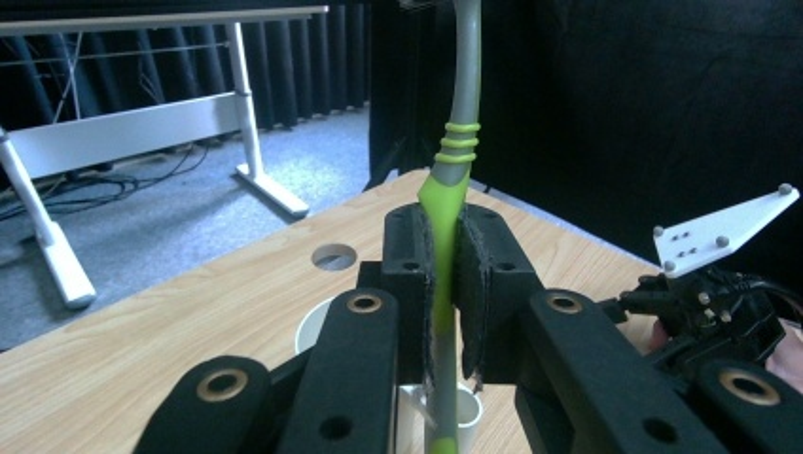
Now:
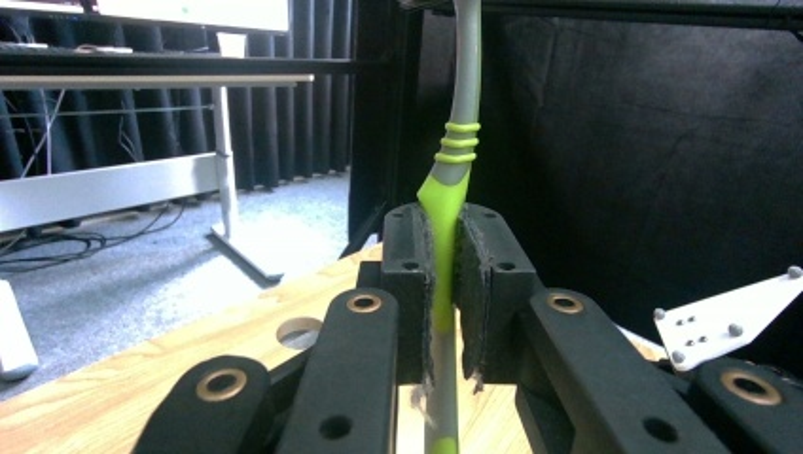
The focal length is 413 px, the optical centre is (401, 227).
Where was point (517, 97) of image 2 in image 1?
[541, 21]
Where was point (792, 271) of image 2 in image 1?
[782, 188]
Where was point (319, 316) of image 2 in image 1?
[348, 243]
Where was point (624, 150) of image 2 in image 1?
[651, 76]
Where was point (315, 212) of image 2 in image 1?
[335, 150]
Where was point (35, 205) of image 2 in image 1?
[71, 149]
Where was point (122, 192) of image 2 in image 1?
[147, 135]
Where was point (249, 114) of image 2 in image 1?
[264, 50]
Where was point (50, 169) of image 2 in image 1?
[78, 113]
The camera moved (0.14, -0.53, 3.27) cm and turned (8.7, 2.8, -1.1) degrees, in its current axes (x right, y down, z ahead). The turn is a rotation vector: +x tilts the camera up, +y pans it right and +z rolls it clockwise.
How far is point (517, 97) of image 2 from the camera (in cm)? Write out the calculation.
Match in image 1: (541, 21)
Lens distortion: small
With the camera's turn undone = (541, 21) rotated by (-8.7, -2.8, 1.1) degrees = (514, 99)
Disparity in x = 514 - 517 = -3 px, too small to triangulate
Depth: about 128.4 cm
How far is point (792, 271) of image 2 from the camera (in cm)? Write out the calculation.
Match in image 1: (782, 188)
Lens distortion: small
With the camera's turn undone = (782, 188) rotated by (-8.7, -2.8, 1.1) degrees = (746, 258)
Disparity in x = 746 - 792 = -46 px
Pixels from centre = 746 - 401 = 345 px
Depth = (focal length * move right - pixels from centre * move ahead) / disparity = (413 * 0.14 - 345 * 3.27) / (-46) = (57.82 - 1128.15) / (-46) = -1070.33 / (-46) = 23.3 cm
